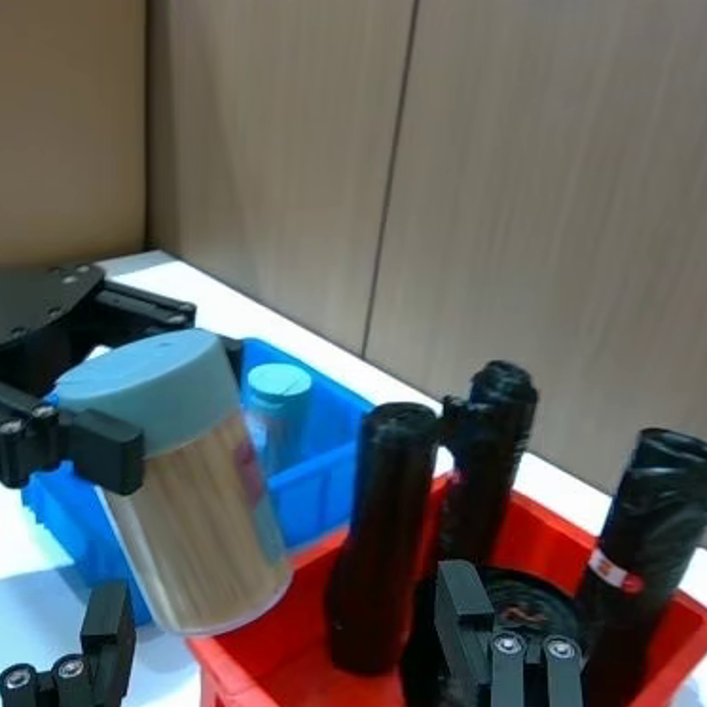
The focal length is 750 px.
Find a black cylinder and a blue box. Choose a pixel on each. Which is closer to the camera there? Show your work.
Black cylinder: at (370, 586), depth ≈ 40.1 cm
Blue box: at (311, 491), depth ≈ 50.3 cm
Compare the depths: 40.1 < 50.3
Closer to the camera: black cylinder
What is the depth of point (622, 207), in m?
0.543
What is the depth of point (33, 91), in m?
0.838
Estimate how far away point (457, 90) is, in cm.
62.2
